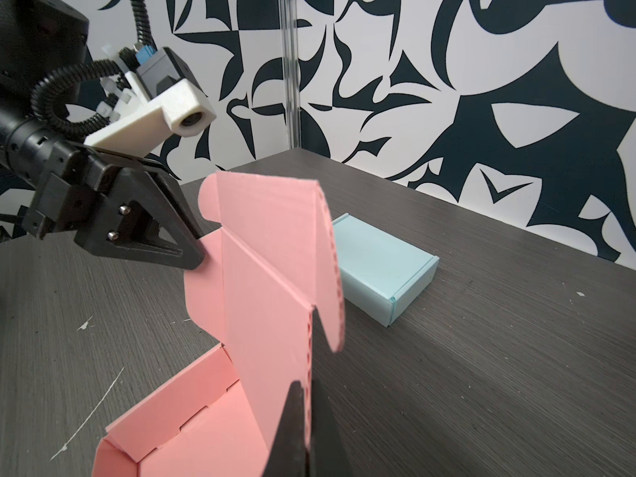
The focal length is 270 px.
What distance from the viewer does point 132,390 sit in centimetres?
25.7

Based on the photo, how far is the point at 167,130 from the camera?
0.20m

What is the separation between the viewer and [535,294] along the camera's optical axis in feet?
1.17

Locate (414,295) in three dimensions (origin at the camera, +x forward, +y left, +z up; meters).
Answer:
(0.339, -0.120, -0.067)

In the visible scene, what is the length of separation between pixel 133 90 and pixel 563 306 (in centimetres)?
48.8

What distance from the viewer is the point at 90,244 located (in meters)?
0.19

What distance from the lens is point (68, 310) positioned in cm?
33.8

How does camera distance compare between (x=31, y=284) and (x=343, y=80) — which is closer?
(x=31, y=284)

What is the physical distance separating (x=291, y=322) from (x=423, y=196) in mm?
536

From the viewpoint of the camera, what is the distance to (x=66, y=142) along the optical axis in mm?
167

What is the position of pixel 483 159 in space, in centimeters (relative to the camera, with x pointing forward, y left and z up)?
(51.8, -30.9, 13.9)

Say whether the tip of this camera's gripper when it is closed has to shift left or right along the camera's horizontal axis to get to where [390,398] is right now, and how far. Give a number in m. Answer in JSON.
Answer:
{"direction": "right", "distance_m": 0.073}

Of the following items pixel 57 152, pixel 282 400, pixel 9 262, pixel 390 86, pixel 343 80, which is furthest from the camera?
pixel 343 80

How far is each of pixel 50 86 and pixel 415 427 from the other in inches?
14.37

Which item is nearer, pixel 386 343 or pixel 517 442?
pixel 517 442

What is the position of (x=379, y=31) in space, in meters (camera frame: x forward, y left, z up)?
(0.580, -0.129, 0.413)

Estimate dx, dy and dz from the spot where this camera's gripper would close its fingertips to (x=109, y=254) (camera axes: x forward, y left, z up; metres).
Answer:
(0.101, 0.152, 0.040)

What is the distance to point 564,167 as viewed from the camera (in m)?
0.44

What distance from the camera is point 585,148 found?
41.7 cm

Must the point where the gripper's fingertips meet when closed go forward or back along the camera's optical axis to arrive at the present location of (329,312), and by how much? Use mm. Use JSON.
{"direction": "back", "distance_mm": 17}

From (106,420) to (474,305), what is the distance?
41.0 cm

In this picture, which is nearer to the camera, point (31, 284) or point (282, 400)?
point (282, 400)

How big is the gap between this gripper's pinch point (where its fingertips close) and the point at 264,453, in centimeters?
16.5

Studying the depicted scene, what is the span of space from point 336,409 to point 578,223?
0.48 meters

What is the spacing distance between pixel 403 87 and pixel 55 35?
0.57 meters

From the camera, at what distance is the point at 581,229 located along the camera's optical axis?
1.471ft

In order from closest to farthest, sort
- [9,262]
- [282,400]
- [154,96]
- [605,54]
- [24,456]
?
[282,400] → [154,96] → [24,456] → [605,54] → [9,262]
